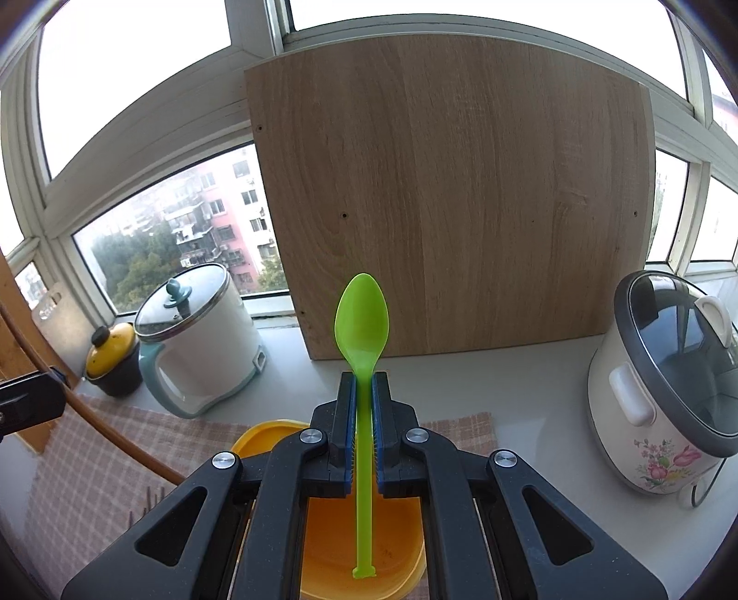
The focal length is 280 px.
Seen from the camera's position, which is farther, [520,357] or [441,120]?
[520,357]

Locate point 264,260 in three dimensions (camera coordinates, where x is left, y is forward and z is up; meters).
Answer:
(0.181, 0.493, 0.086)

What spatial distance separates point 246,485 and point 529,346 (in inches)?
16.44

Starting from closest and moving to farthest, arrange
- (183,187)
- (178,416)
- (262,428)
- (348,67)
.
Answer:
(262,428) < (348,67) < (178,416) < (183,187)

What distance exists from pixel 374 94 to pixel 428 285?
231mm

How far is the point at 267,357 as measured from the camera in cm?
44.0

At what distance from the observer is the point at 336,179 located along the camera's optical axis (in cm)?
28.5

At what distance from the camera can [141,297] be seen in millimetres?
561

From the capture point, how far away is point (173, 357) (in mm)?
294

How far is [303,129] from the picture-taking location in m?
0.257

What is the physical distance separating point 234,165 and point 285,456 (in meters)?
0.448

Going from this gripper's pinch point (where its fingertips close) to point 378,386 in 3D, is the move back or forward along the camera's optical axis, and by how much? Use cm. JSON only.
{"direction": "back", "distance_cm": 1.8}

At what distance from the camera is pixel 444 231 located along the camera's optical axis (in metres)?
0.304

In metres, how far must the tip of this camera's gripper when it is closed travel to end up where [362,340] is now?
0.021

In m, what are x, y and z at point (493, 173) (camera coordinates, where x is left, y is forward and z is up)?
(-0.142, 0.263, 0.146)

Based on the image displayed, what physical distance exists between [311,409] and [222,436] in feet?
0.441

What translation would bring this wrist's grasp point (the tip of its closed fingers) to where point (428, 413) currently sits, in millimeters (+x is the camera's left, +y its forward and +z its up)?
(-77, 194, -93)

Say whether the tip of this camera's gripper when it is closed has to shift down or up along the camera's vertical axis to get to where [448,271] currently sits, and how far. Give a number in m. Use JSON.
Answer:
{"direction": "up", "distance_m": 0.079}

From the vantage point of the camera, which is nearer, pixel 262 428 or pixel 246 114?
pixel 262 428

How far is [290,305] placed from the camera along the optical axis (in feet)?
1.671

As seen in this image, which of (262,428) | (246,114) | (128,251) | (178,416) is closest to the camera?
(262,428)

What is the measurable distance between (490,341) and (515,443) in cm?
15.4

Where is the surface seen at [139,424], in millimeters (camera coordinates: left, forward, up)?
(384, 343, -201)

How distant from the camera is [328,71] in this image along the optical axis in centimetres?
22.1

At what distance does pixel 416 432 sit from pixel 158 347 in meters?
0.330

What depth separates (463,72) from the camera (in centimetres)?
20.7

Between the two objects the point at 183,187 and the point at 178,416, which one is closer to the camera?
the point at 178,416
